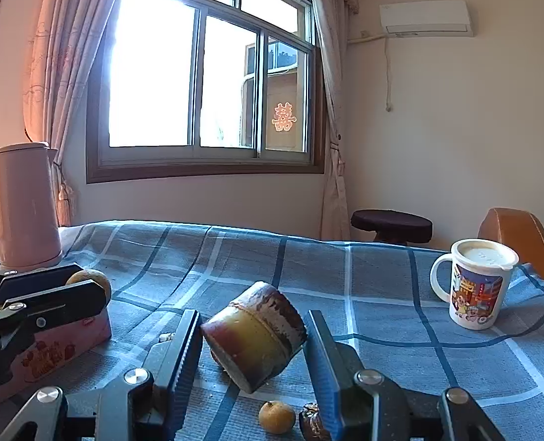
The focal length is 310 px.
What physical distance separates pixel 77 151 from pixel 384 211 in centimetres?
207.4

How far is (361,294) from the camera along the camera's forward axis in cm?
41.2

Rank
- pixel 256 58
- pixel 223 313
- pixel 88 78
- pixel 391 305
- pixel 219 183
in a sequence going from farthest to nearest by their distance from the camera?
pixel 256 58, pixel 219 183, pixel 88 78, pixel 391 305, pixel 223 313

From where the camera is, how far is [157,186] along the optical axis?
139.3cm

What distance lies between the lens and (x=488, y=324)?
312 millimetres

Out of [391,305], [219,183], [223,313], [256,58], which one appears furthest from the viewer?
[256,58]

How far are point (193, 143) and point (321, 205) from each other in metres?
1.307

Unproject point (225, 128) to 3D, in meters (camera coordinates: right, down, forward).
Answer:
(-0.282, -0.574, 1.817)

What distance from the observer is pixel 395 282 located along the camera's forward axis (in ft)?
1.374

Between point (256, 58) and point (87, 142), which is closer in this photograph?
point (87, 142)

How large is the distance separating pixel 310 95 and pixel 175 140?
4.135 ft

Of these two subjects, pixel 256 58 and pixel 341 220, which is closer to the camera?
pixel 256 58

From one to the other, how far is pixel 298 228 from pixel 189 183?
1.051 metres

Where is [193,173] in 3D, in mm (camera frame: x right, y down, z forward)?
(-407, -250, 1549)

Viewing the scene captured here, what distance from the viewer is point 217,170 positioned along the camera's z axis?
5.479ft

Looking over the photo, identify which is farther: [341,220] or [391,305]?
[341,220]

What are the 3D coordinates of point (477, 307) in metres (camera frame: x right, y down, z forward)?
(0.261, 0.104, 0.310)

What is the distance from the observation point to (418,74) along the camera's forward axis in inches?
83.02

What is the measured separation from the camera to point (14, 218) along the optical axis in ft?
1.279

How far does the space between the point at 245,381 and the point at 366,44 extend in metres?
2.917

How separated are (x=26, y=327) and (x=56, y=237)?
1.575 feet

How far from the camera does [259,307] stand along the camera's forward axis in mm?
106

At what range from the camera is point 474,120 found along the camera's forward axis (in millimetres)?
1882
